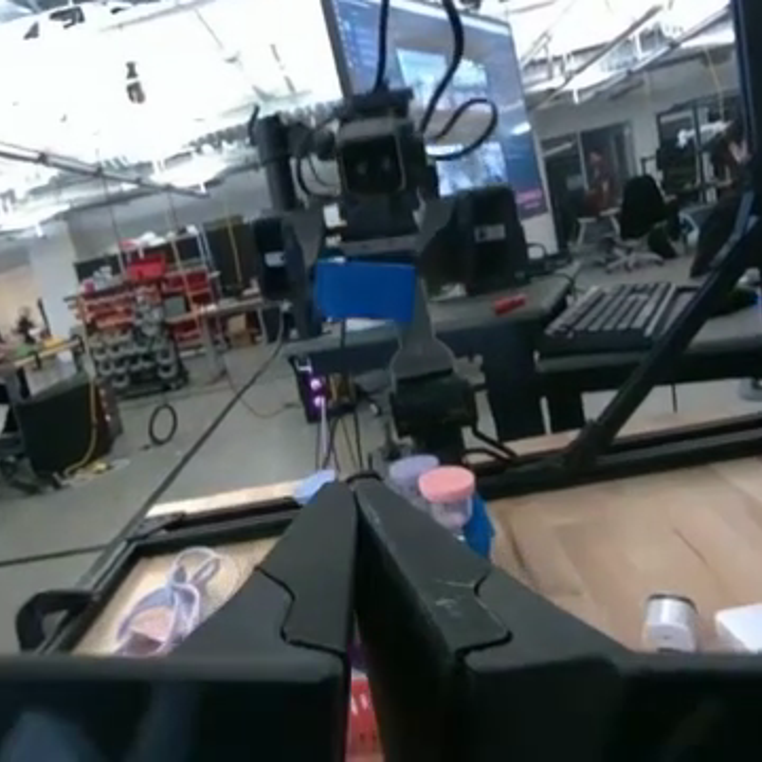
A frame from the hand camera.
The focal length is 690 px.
Q1. Toward the white charger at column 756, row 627, does the blue rectangular plastic block at column 365, row 288 need to move up or down in the image?
1. down
2. up
A1. 1

Q2. With the blue rectangular plastic block at column 365, row 288 as reference, pick right or left: where is the white charger in the image?
1. left
2. right
A2. 2

Q3. Does the blue rectangular plastic block at column 365, row 288 have a width below 1.3 centimetres?
1. Yes
2. No
A3. 2

